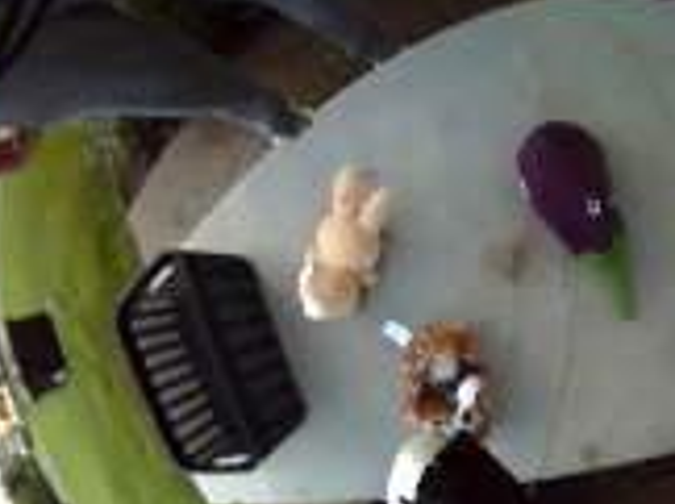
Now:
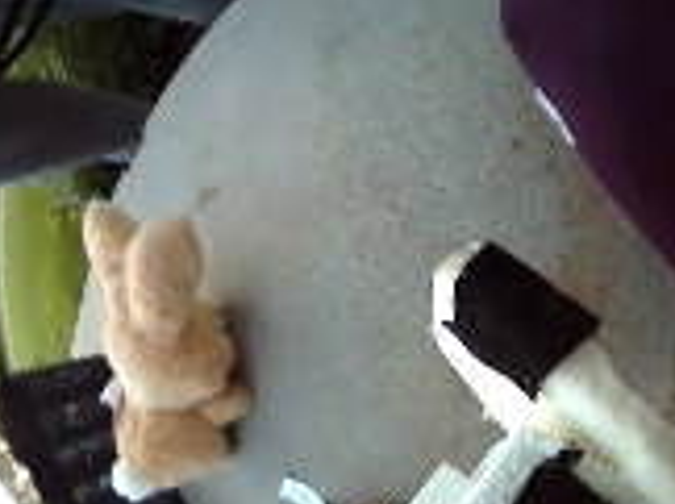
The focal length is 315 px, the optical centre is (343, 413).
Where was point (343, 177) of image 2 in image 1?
[446, 185]
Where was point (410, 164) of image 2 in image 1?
[474, 187]
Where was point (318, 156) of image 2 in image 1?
[436, 173]
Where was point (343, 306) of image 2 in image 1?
[439, 237]
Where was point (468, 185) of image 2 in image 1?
[494, 200]
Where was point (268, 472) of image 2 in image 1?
[376, 321]
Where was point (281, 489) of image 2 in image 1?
[382, 331]
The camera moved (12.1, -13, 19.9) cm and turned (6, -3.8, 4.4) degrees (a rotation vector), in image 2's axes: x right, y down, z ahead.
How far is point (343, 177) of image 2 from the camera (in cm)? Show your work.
Match in image 1: (446, 185)
Lens distortion: too large to triangulate
Depth by eye ≈ 12.6 cm
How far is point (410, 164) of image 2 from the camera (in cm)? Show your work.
Match in image 1: (474, 187)
Lens distortion: too large to triangulate
Depth by eye ≈ 11.0 cm
